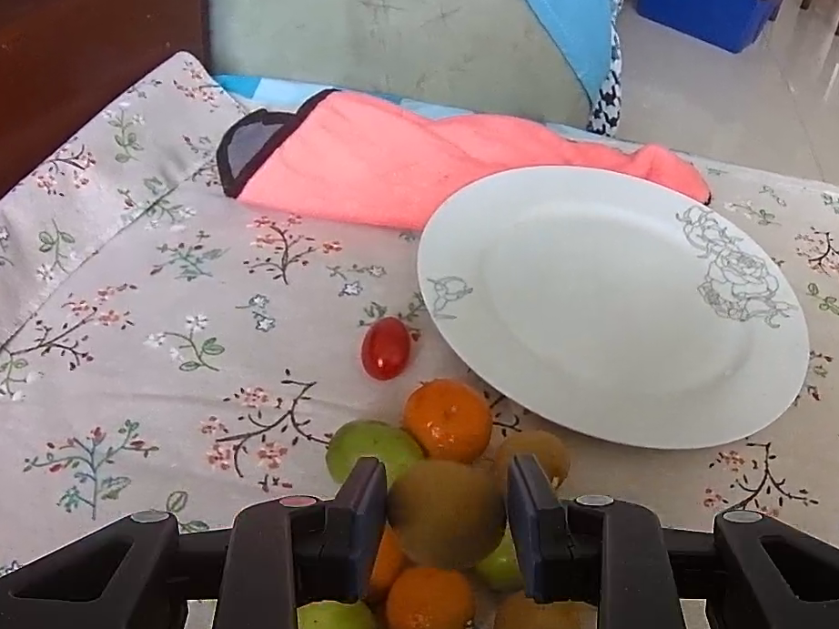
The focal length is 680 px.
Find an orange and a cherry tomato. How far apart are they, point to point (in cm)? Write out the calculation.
Orange: pixel (449, 417), depth ~ 24.5 cm
Cherry tomato: pixel (388, 339), depth ~ 28.3 cm
Difference in the image plane ~ 3.7 cm
Depth difference = 28.3 - 24.5 = 3.8 cm
Distance = sqrt(difference in the image plane**2 + depth difference**2) = sqrt(3.7**2 + 3.8**2) = 5.3 cm
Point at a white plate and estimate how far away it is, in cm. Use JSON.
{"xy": [600, 298], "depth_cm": 33.5}
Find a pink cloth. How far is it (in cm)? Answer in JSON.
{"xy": [362, 157], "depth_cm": 37.1}
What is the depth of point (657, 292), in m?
0.344
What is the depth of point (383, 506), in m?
0.134
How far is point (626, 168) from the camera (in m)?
0.408
